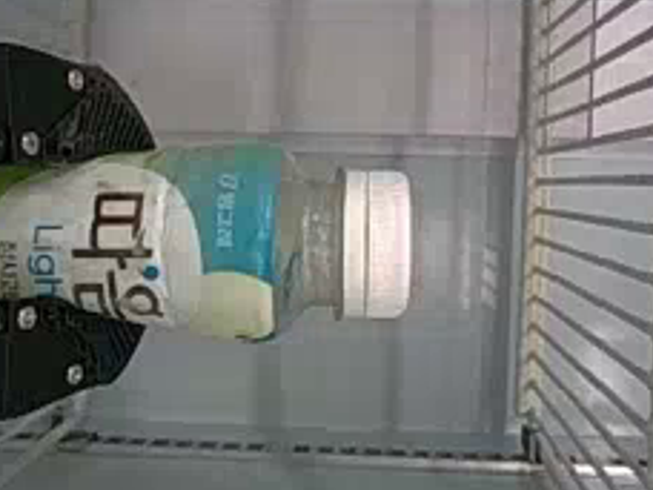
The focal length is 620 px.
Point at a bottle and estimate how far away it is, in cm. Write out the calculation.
Position in the image: (196, 239)
Opposite edges: (120, 156), (120, 316)
Apparent span = 316 - 156 = 160 px
Real span ≈ 3.9 cm
Distance = focal length · real span / apparent span = 620 · 3.9 / 160 = 15.1 cm
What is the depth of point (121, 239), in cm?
14.2
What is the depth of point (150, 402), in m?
0.42
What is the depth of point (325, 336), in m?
0.41
